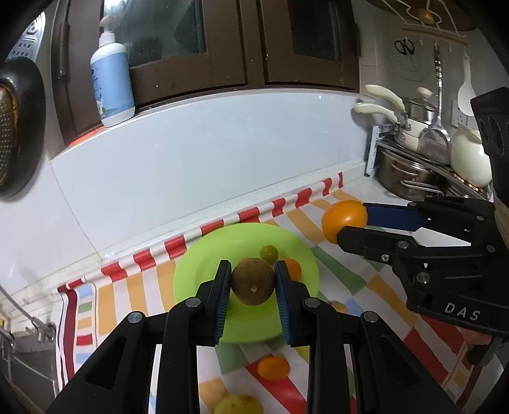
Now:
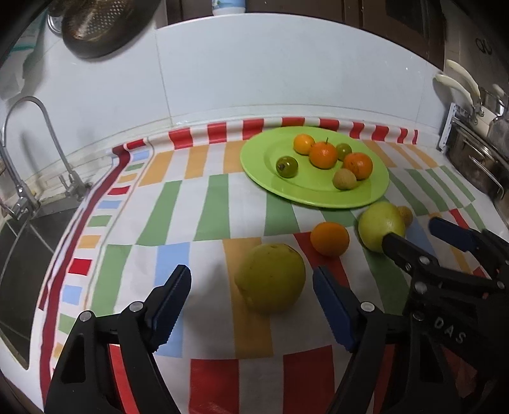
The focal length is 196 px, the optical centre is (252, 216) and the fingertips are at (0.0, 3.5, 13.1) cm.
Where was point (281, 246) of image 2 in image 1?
[238, 403]
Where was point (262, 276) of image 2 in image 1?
out of view
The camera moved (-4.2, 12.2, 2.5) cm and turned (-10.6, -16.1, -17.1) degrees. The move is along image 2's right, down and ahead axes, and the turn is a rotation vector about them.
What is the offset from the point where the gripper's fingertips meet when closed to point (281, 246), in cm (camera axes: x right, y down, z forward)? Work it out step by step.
Match in image 1: (238, 403)
Lens distortion: too large to triangulate
Depth by eye ≈ 12.9 cm
Right of the camera = (x - centre x) · depth / focal length = (281 - 252) · 12.9 / 196 = 1.9 cm
Down from the camera = (y - centre y) · depth / focal length = (246 - 216) · 12.9 / 196 = 2.0 cm
Offset = (right, down, depth) - fingertips = (1.9, 2.0, 12.9) - (0.0, 3.5, 13.1) = (1.9, -1.5, -0.2) cm
Between the fingers? maybe
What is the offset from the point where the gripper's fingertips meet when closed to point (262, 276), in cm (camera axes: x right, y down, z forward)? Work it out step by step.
Match in image 1: out of view, so can't triangulate
Depth by eye ≈ 11.4 cm
Right of the camera = (x - centre x) · depth / focal length = (262 - 252) · 11.4 / 196 = 0.6 cm
Down from the camera = (y - centre y) · depth / focal length = (276 - 216) · 11.4 / 196 = 3.5 cm
Offset = (right, down, depth) - fingertips = (0.6, 3.5, 11.4) - (0.0, 3.5, 13.1) = (0.6, 0.0, -1.7) cm
Between the fingers? yes
